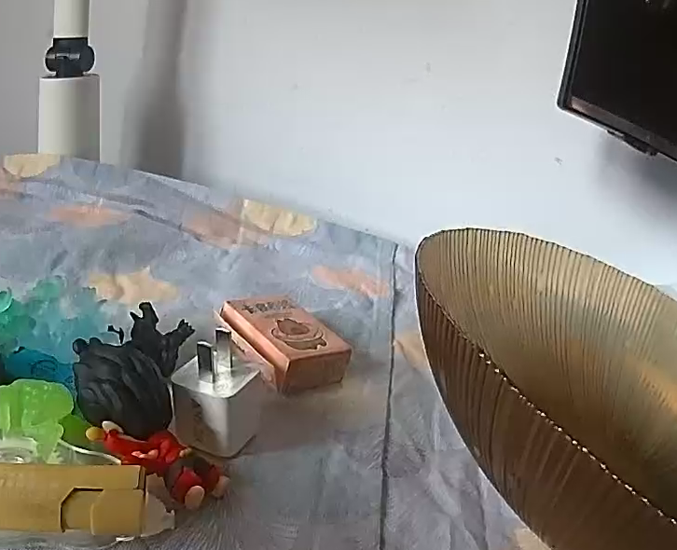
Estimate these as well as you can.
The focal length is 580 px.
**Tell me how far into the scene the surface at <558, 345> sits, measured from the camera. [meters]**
approx. 0.332m

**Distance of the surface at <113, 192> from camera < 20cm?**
nope

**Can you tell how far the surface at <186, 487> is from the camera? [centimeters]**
approx. 17.4cm

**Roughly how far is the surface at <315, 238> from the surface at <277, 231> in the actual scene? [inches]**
approx. 1.1in

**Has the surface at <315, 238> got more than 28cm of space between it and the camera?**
yep

